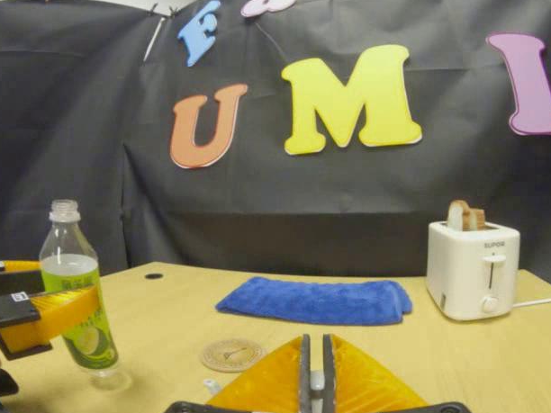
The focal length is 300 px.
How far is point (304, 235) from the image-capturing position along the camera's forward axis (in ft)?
2.660

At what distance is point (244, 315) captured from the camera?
0.524m

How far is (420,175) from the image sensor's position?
63.8 cm

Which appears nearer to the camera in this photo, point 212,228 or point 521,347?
point 521,347

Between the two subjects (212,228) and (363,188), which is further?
(212,228)

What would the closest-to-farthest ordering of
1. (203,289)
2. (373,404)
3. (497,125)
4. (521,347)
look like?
(373,404)
(521,347)
(497,125)
(203,289)

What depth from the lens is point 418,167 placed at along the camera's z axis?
64.0cm

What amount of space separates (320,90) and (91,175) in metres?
0.915

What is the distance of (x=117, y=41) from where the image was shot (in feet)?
3.382

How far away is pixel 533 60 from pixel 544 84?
0.255ft

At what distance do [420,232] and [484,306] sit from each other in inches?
12.60

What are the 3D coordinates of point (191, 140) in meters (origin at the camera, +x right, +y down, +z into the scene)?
(-0.302, -0.268, 1.011)

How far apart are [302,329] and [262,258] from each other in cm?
46.1

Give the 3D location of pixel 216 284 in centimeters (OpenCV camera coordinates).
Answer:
(-15.9, 22.8, 74.8)

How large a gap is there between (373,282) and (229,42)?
1.034m

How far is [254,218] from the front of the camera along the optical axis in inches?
34.63

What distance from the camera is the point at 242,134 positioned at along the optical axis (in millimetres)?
905

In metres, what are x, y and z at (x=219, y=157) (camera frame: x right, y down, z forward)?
(-0.184, -0.181, 0.947)

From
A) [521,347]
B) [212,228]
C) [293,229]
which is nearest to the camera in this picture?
[521,347]

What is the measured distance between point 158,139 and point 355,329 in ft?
3.363

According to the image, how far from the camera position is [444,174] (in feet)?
1.989

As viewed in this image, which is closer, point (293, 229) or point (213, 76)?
point (293, 229)

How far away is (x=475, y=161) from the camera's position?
0.565 meters
